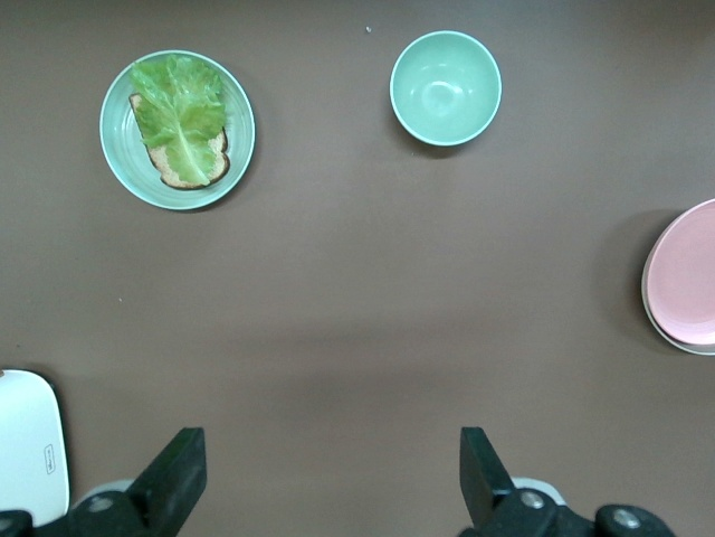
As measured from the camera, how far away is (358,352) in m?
0.603

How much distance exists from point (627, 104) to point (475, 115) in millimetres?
210

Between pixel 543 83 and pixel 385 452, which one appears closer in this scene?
pixel 543 83

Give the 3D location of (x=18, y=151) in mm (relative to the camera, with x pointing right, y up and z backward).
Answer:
(-463, 164, -580)

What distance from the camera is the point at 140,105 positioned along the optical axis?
0.552m

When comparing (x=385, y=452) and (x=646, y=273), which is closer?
(x=646, y=273)

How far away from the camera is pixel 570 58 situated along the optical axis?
0.565m

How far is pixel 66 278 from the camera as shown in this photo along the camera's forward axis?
59.6 cm

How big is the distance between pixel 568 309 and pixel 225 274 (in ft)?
1.560

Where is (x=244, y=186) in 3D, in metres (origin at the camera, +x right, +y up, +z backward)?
(-0.158, 0.117, -0.583)

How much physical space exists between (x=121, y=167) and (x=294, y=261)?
25.8 centimetres

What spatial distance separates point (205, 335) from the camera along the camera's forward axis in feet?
1.976

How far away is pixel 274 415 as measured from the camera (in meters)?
0.612

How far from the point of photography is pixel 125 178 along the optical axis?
1.857ft

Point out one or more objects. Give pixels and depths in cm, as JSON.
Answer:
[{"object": "beige plate", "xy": [650, 317], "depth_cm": 56.3}, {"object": "pink plate", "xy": [687, 274], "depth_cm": 57.3}, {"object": "green bowl", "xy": [446, 88], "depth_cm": 55.9}]

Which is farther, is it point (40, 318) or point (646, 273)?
point (40, 318)

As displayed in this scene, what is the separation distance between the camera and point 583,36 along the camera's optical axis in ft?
1.846

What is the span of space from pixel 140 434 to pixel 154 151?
1.300ft
